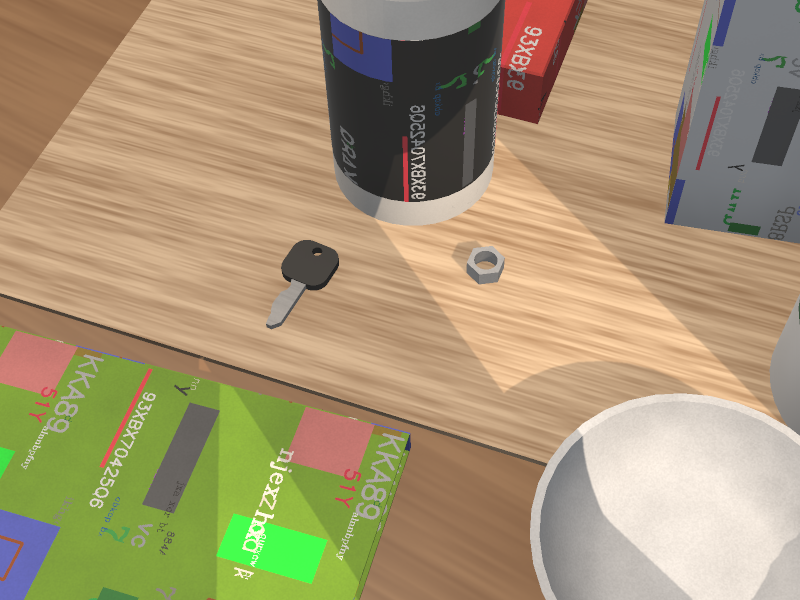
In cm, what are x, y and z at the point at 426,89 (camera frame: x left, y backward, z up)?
(-0.9, -39.8, 7.3)

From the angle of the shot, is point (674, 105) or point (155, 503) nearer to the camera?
point (155, 503)

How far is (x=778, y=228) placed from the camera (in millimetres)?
445

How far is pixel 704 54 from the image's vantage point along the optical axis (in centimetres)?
40.2

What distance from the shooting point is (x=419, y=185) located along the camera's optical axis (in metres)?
0.439

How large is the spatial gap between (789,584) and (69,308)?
0.904ft

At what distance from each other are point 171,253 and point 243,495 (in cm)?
11.6

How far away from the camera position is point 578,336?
0.428 metres

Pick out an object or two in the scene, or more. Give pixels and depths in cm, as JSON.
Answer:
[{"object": "key", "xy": [302, 276], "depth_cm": 44.2}]

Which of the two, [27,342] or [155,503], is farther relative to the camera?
[27,342]

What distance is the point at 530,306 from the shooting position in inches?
17.16

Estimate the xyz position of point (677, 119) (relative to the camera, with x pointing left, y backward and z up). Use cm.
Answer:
(-11.5, -47.6, 7.5)

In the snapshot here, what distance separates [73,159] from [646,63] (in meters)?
0.252

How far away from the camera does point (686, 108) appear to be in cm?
44.0

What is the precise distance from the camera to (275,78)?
0.508 metres

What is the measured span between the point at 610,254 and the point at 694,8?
0.151 metres

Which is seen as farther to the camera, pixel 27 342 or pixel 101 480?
pixel 27 342

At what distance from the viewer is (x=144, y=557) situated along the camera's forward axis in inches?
14.63
